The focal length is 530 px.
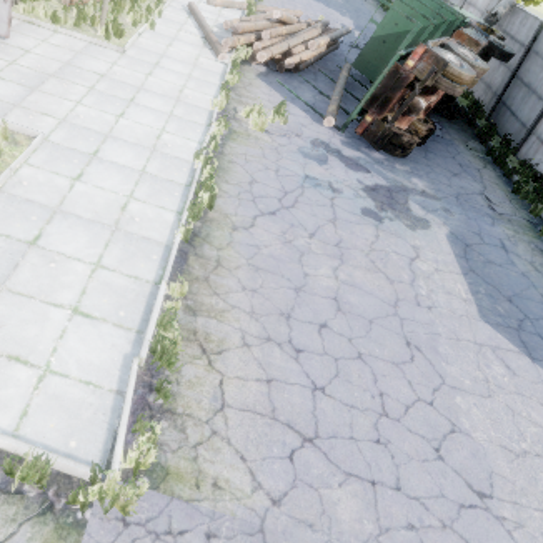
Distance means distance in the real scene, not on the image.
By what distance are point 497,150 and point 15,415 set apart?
1672cm

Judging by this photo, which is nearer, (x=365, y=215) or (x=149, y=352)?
(x=149, y=352)

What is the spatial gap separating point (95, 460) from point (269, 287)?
405 centimetres

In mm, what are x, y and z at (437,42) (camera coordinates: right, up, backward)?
(4344, 6200, -14614)

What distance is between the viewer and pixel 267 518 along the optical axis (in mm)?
5914

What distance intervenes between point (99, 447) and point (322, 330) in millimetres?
3927

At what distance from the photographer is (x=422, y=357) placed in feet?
29.3

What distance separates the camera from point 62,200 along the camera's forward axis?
843 centimetres

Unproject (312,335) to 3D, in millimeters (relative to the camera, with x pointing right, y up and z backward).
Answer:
(539, -913, -8311)

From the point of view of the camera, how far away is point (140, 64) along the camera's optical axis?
46.4 feet

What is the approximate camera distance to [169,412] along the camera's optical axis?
6341 millimetres

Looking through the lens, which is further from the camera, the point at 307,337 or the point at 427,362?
the point at 427,362

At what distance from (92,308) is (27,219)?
206 cm

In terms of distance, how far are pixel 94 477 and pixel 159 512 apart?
2.46ft

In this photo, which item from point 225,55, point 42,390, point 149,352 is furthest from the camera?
point 225,55

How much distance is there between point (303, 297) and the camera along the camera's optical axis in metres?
8.93

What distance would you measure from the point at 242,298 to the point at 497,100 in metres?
16.4

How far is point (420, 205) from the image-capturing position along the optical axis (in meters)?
13.2

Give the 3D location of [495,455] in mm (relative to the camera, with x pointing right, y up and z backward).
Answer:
(2848, -2360, -7934)

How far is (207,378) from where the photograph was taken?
6927 mm

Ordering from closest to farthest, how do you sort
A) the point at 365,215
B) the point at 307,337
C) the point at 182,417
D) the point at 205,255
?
the point at 182,417, the point at 307,337, the point at 205,255, the point at 365,215

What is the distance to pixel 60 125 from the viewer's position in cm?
1017

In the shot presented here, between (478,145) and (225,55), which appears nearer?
(225,55)
